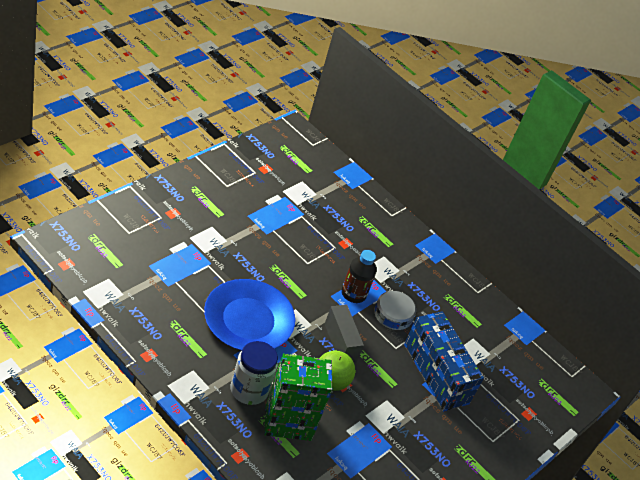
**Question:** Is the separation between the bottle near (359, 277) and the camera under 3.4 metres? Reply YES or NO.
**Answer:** YES

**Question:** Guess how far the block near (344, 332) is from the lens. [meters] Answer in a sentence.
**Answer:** The camera sees the block near (344, 332) at a depth of 2.14 metres.

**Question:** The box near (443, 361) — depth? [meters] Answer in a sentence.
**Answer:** The box near (443, 361) has a depth from the camera of 2.10 metres.

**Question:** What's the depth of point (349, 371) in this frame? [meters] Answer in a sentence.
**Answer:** Relative to the camera, point (349, 371) sits at a depth of 2.07 metres.

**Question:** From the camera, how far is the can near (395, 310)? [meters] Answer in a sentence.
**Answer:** From where the picture was taken, the can near (395, 310) is about 2.24 metres away.

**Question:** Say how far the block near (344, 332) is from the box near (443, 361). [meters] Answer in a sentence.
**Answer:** A string stretched from the block near (344, 332) to the box near (443, 361) would measure 0.20 metres.

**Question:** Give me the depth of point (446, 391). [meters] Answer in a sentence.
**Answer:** As far as I can tell, point (446, 391) is 2.11 metres from the camera.

